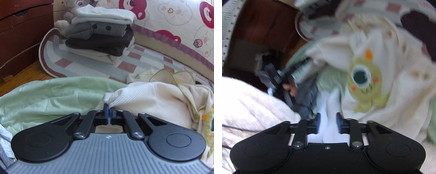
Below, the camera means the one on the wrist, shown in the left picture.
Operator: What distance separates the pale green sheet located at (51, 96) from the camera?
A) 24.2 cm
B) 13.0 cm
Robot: A
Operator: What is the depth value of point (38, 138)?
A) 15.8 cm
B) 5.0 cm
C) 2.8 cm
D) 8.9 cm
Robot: B
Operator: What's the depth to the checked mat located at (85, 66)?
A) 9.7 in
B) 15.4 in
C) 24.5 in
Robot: B
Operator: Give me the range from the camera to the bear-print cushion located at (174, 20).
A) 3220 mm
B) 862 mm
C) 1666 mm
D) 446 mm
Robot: D
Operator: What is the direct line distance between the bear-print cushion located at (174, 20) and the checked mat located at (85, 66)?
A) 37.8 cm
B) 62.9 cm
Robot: B
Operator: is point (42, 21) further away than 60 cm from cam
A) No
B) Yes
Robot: A
